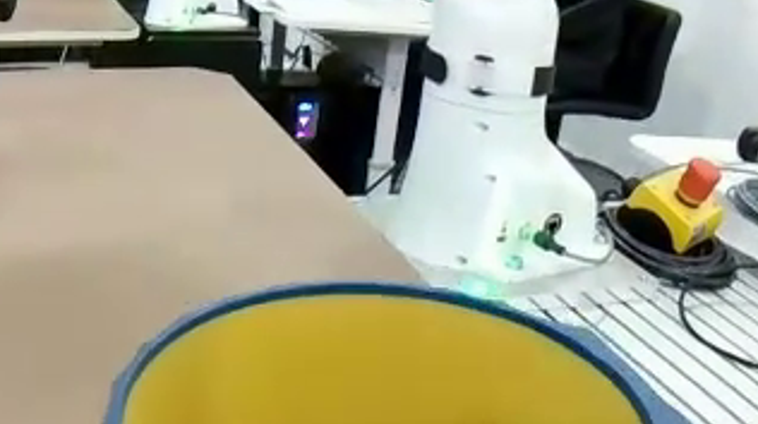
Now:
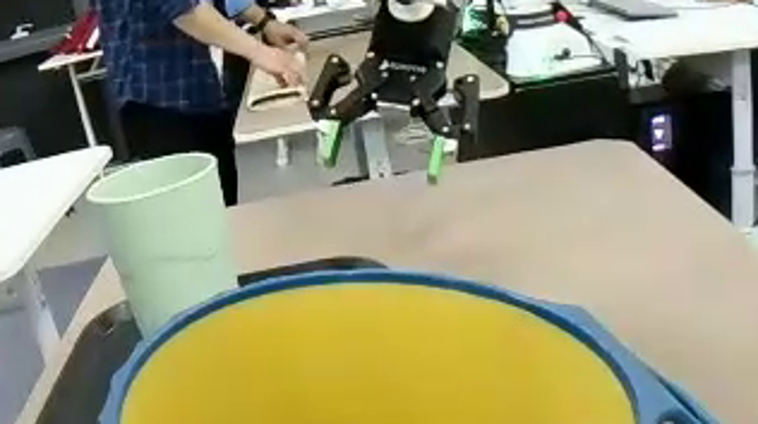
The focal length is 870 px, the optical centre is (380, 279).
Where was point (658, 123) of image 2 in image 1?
[305, 110]
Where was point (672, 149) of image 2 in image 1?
[315, 138]
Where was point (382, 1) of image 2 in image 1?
out of view
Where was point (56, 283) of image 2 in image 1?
out of view
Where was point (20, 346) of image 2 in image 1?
out of view
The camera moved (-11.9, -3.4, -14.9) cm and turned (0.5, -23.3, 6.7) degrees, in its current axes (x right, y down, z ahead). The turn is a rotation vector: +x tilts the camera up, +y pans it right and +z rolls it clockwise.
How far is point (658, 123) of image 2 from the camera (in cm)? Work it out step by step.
In image 1: (305, 110)
Lens distortion: too large to triangulate
Depth ≈ 270.2 cm
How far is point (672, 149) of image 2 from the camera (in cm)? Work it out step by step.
In image 1: (315, 138)
Lens distortion: too large to triangulate
Depth ≈ 273.5 cm
